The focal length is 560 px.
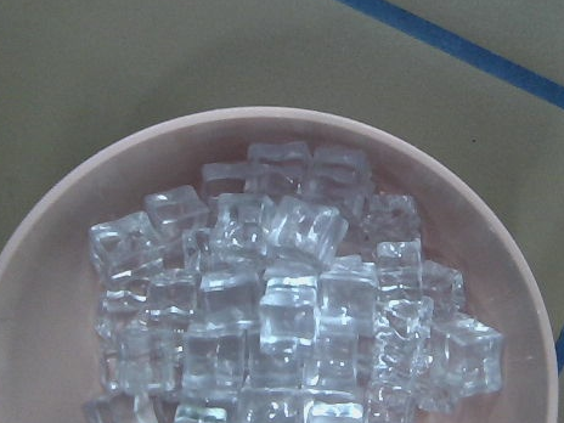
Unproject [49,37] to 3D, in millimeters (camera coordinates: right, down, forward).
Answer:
(-114, -86, 280)

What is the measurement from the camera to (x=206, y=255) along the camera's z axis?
23.3cm

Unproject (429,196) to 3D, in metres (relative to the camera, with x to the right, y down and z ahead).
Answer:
(0.056, -0.006, 0.209)

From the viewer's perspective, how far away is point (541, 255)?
0.924 ft

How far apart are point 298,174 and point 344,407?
0.100 meters

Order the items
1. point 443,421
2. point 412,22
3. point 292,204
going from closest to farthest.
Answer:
point 292,204 < point 443,421 < point 412,22

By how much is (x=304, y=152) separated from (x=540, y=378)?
0.118 meters

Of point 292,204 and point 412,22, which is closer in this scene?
point 292,204

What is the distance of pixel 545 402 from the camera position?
0.193 metres

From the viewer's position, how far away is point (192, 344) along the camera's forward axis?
0.240m

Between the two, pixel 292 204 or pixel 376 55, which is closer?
pixel 292 204

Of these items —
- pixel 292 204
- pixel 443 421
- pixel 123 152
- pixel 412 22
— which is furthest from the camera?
pixel 412 22

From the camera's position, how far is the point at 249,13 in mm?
273

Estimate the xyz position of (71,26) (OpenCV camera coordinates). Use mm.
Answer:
(-104, -91, 278)

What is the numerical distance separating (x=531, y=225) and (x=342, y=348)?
12.2 centimetres

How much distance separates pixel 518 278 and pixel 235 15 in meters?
0.179

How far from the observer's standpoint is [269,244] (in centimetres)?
22.4

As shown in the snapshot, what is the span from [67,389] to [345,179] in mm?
148

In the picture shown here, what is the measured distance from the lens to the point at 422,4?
0.267 m

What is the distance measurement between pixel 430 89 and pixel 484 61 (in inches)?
1.17

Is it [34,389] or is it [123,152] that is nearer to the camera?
[123,152]

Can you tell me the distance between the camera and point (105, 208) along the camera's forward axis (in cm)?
22.7

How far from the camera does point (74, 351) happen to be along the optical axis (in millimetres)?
252
